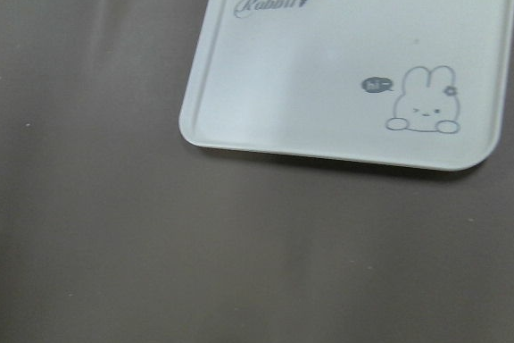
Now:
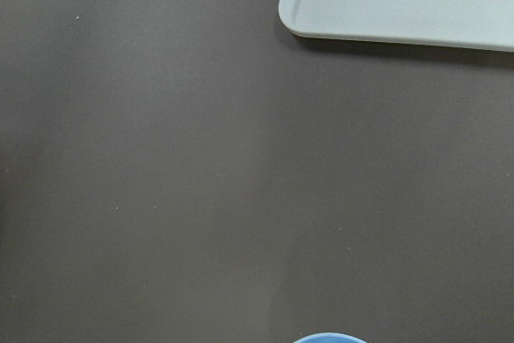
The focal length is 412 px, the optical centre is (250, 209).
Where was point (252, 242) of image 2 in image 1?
[172, 321]
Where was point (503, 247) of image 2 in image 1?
[348, 320]
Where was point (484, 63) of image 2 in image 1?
[332, 167]
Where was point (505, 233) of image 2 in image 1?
[349, 308]
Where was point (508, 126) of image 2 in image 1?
[349, 220]
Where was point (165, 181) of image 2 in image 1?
[105, 271]
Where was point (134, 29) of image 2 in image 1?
[74, 136]
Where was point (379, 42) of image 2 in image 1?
[258, 149]
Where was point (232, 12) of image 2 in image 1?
[148, 122]
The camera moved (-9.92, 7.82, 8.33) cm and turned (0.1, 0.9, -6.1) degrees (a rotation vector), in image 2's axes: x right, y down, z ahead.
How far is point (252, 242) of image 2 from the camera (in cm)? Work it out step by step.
Match in image 1: (172, 321)
Lens distortion: small
With the camera's turn undone = (172, 321) rotated by (-0.1, -0.9, 6.1) degrees = (154, 313)
Shift in x = 154 - 252 = -98 px
Pixels from centre = 154 - 250 = -96 px
Depth = (focal length · move right - pixels from centre · move ahead) / shift = (412 · (-9.92) - (-96) · 8.33) / (-98) = (-4087.04 - (-799.68)) / (-98) = -3287.36 / (-98) = 33.5 cm
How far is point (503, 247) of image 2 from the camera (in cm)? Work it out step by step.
Match in image 1: (348, 320)
Lens distortion: small
With the camera's turn undone = (348, 320) rotated by (-0.1, -0.9, 6.1) degrees = (329, 330)
Shift in x = 329 - 503 = -174 px
Pixels from centre = 329 - 250 = 79 px
Depth = (focal length · move right - pixels from centre · move ahead) / shift = (412 · (-9.92) - 79 · 8.33) / (-174) = (-4087.04 - 658.07) / (-174) = -4745.11 / (-174) = 27.3 cm
